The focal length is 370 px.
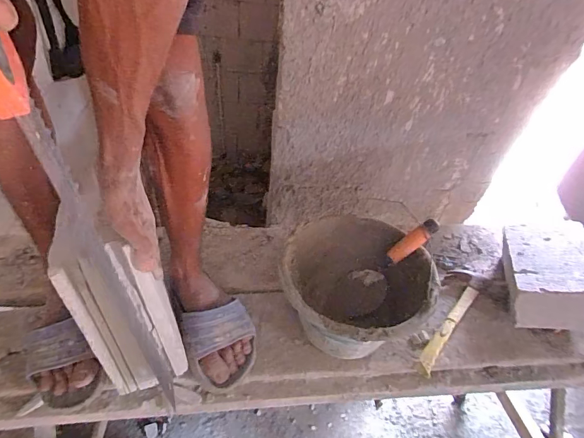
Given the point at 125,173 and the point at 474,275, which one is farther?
the point at 474,275

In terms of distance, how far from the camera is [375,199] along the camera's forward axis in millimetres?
1207

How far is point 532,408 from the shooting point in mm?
1782

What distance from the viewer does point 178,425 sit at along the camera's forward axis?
1.604 metres

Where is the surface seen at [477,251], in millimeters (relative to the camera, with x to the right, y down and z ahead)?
(447, 78, 899)

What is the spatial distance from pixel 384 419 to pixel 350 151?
1308mm

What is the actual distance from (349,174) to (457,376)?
2.069 ft

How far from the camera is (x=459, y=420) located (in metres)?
1.798

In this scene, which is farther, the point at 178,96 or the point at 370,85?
the point at 370,85

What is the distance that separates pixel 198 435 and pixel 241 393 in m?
1.204

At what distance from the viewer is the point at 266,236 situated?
0.855m

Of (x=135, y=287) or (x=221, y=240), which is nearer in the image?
(x=135, y=287)

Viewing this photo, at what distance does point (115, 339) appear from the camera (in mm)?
486

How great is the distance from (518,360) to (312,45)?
0.765 meters

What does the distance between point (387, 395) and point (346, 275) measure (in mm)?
219

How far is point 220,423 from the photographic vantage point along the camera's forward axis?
1.629 metres

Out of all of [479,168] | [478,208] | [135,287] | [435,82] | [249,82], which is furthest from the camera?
[249,82]

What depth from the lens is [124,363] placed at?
1.667 feet

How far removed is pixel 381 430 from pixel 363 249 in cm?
133.9

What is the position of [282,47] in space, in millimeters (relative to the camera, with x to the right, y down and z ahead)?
(-21, -391, 851)

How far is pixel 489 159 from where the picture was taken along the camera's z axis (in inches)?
46.11

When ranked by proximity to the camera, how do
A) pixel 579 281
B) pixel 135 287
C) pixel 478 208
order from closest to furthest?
pixel 135 287 → pixel 579 281 → pixel 478 208

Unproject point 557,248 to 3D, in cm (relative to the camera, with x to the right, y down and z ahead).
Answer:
(52.4, 5.9, 73.7)
